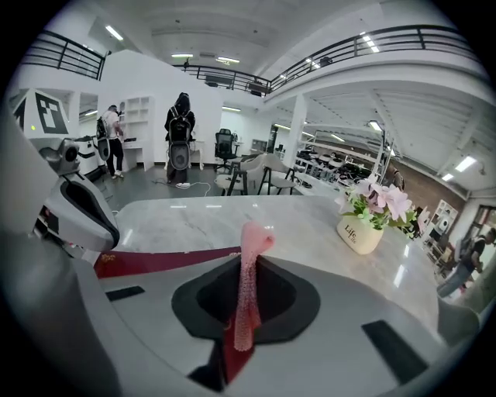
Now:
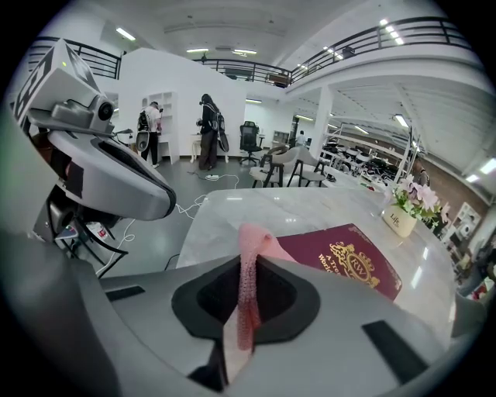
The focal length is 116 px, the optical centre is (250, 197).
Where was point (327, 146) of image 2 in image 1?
[301, 154]
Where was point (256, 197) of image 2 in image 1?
[167, 208]
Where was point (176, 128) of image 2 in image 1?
[151, 134]
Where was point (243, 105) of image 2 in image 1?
[220, 112]
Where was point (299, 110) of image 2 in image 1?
[278, 119]
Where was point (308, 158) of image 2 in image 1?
[277, 165]
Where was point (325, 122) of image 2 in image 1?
[300, 130]
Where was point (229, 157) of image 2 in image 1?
[204, 165]
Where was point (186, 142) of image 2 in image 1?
[161, 148]
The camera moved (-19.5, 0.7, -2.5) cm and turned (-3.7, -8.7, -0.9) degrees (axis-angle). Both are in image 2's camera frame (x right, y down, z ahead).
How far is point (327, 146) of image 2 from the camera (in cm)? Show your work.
Same point in image 1: (301, 154)
Lens distortion: too large to triangulate
Depth by eye ≈ 244.2 cm
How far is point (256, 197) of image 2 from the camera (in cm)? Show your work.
Same point in image 1: (167, 208)
Lens distortion: too large to triangulate
Depth by eye ≈ 33.1 cm
